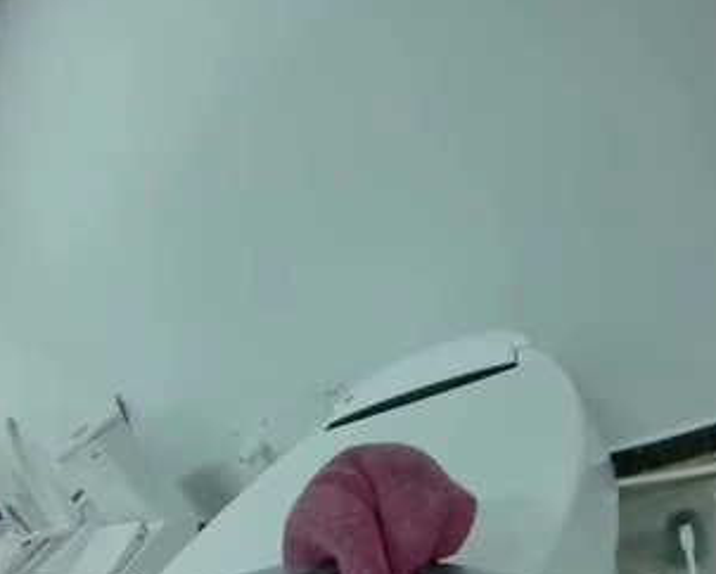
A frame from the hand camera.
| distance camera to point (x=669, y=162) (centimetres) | 52.2 |
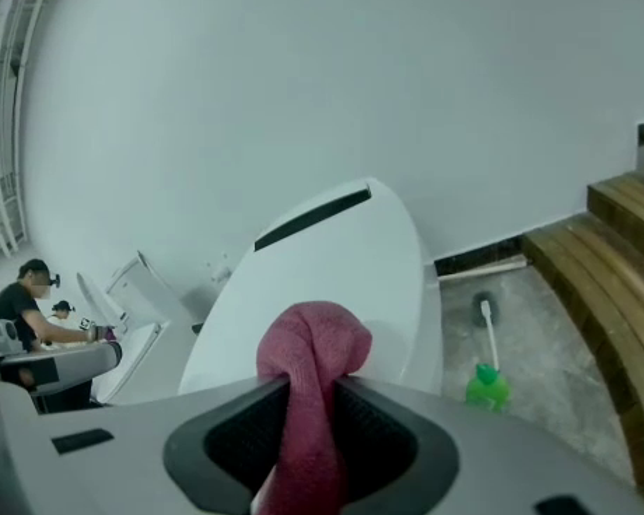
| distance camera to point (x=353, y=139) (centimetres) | 60.6 |
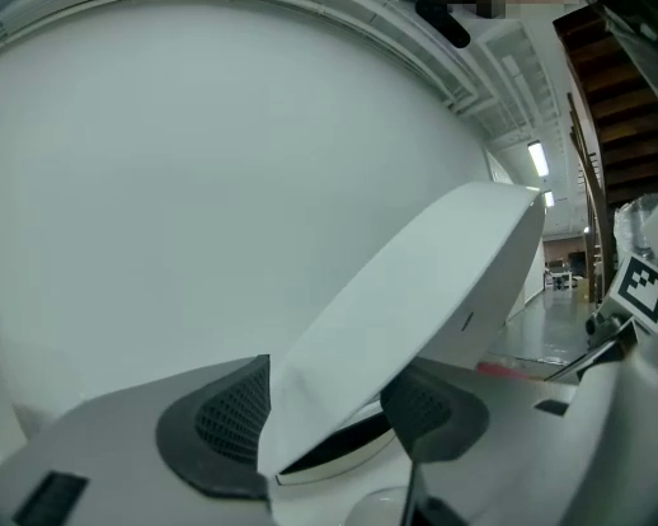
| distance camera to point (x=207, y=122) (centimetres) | 50.9 |
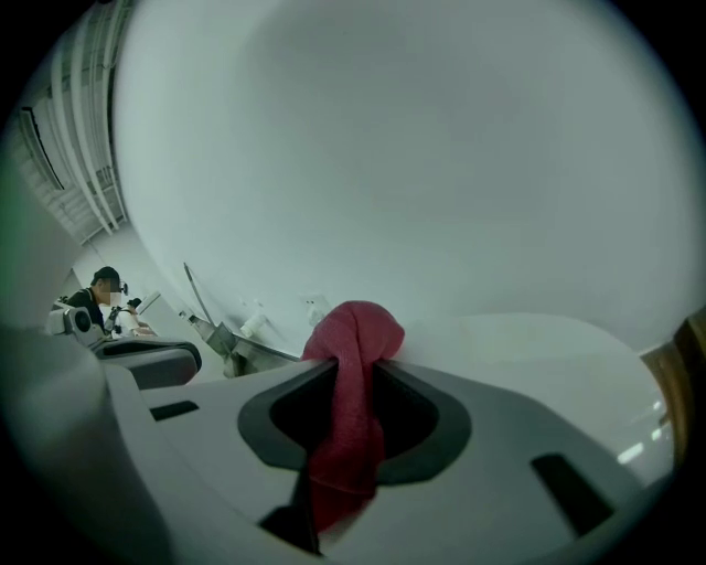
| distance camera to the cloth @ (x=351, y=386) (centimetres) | 9.2 |
